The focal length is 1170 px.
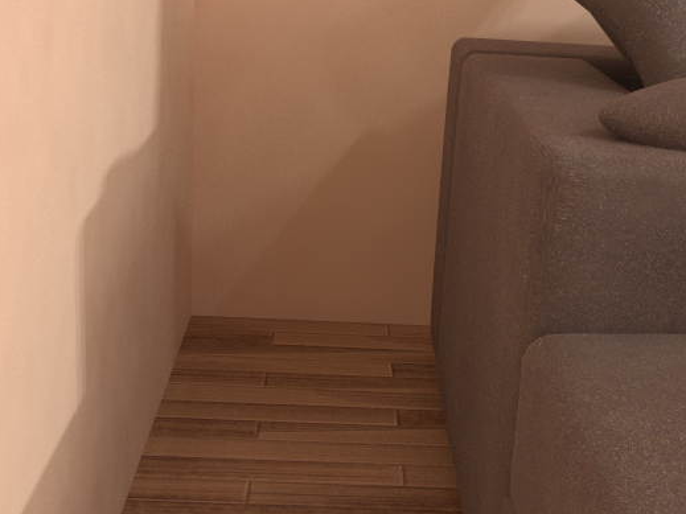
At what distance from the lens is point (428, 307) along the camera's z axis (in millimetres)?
2975

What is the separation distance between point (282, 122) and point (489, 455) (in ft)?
4.48

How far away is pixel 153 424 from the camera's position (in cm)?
237

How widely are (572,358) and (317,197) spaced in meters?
1.59

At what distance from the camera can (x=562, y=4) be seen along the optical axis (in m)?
2.75

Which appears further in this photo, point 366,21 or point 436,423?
point 366,21

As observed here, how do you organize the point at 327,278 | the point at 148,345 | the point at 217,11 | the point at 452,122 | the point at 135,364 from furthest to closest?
the point at 327,278
the point at 217,11
the point at 452,122
the point at 148,345
the point at 135,364

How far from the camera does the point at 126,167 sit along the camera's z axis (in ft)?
6.32

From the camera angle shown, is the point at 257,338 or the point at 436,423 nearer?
the point at 436,423

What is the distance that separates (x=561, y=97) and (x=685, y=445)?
2.69 ft

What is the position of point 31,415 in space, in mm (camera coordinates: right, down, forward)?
(-359, 183, 1366)

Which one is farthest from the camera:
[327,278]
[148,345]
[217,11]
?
[327,278]

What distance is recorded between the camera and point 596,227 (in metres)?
1.41

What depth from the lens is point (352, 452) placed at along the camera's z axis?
7.51 ft

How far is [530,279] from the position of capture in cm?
145

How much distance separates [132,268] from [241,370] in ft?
2.21

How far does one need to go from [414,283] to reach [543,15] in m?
0.73

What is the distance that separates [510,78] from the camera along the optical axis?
1.98 meters

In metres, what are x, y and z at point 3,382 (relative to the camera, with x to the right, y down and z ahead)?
(-0.35, 0.13, 1.24)

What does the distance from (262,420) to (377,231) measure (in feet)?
2.27

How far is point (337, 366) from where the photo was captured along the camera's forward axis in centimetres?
270

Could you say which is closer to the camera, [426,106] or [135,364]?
[135,364]

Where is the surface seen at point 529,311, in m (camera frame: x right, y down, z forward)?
(0.23, 0.07, 1.45)
